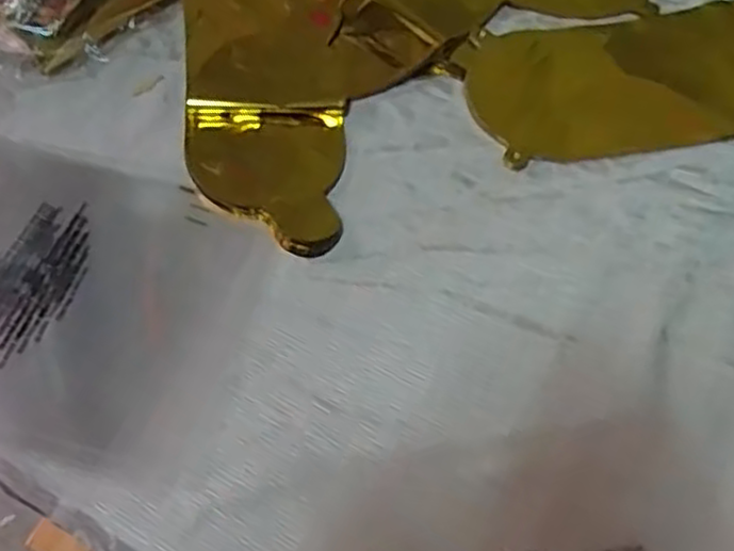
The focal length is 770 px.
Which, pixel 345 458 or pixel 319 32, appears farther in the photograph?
pixel 319 32

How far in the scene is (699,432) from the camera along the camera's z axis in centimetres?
40.8

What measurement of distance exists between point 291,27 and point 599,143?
0.233 m

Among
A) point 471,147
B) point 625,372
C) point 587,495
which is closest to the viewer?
point 587,495

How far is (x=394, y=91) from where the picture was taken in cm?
54.6

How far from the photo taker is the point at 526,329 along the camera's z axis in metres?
0.442

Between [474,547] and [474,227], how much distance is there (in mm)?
197

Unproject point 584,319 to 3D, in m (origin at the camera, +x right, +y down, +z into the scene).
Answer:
(0.120, 0.024, 0.448)

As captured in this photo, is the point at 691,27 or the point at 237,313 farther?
the point at 691,27

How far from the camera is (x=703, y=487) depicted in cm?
39.0

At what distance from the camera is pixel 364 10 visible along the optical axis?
1.877 ft

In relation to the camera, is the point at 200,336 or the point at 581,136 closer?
the point at 200,336

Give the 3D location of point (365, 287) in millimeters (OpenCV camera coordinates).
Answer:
(-2, 7, 455)

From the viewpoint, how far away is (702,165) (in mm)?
512

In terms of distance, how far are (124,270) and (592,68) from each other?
13.53 inches

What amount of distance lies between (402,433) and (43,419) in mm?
189

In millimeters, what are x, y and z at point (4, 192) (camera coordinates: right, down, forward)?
(-237, -54, 476)

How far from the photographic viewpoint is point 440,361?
428 mm

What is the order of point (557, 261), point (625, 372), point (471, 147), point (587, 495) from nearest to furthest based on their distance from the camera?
point (587, 495) < point (625, 372) < point (557, 261) < point (471, 147)

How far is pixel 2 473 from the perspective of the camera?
1.219 feet

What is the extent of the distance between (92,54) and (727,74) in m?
0.440

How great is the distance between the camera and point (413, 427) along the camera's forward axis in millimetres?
402

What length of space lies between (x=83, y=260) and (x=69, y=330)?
51 millimetres
